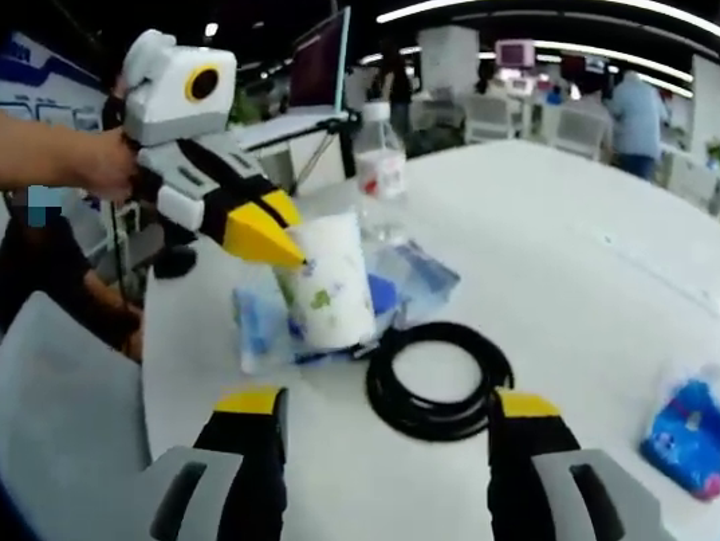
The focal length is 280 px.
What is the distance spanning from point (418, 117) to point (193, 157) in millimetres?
3632

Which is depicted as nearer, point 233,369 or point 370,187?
point 233,369

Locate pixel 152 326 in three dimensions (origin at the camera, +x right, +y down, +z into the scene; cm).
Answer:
(-27.5, 7.4, 29.5)

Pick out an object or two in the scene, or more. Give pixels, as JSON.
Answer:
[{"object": "coiled black cable", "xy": [436, 375]}]

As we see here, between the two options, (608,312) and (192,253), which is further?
(192,253)

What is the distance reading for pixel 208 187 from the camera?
0.474ft

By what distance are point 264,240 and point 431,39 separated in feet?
18.686

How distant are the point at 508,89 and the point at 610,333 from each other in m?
3.557

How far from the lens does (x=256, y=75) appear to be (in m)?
4.059

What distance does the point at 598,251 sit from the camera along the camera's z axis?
28.9 cm

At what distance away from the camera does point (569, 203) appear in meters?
0.412

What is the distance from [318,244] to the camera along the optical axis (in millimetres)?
159

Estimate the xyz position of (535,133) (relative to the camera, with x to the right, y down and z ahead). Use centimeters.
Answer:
(231.0, -183.9, 293.9)

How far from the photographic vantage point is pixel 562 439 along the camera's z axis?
0.058 meters

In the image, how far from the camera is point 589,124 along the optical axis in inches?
57.96

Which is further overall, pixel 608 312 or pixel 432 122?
pixel 432 122

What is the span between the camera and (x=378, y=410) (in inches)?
7.36

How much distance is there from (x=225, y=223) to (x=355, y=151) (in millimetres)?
235
